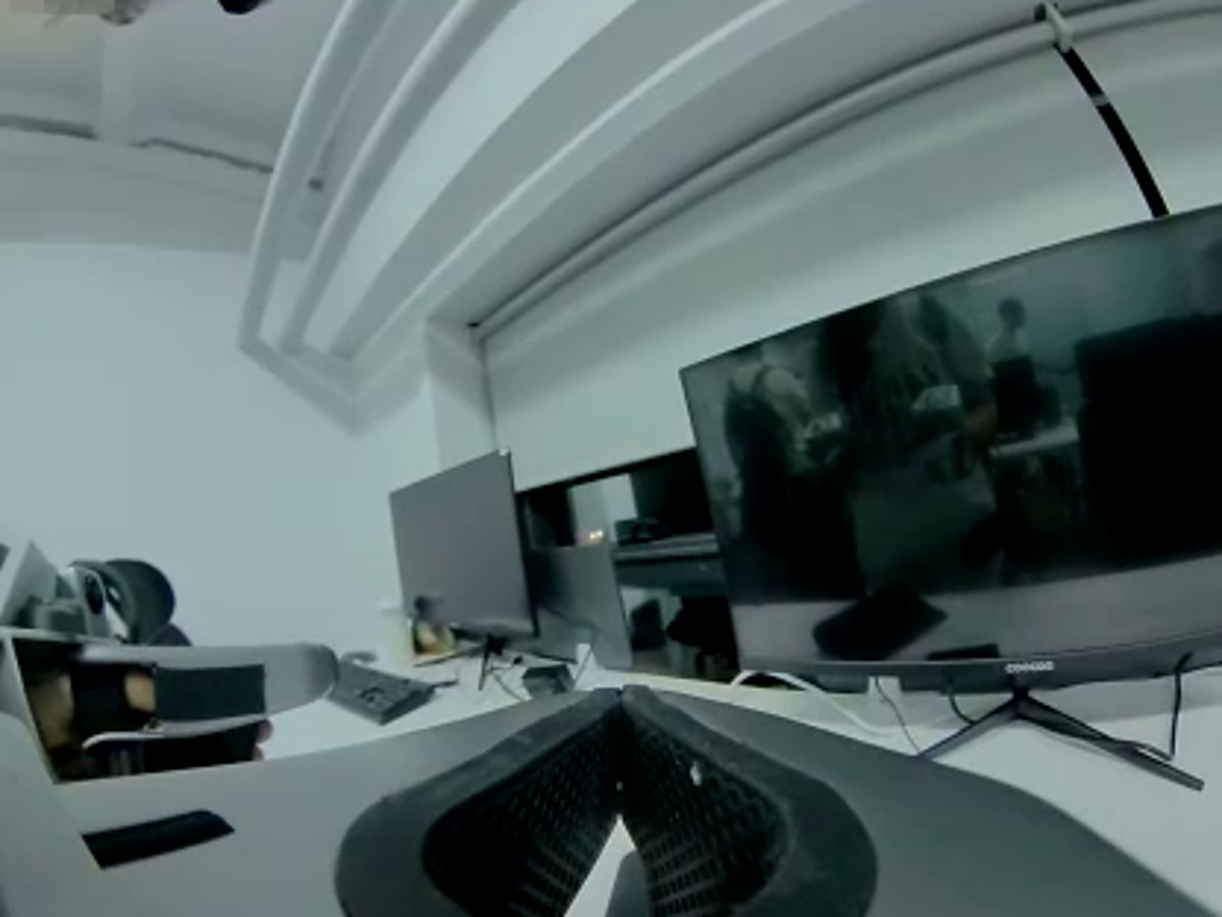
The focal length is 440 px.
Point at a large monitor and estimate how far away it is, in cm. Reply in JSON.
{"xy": [459, 518], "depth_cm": 92.0}
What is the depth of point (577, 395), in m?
1.209
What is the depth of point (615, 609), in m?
0.775
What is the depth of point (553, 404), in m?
1.276
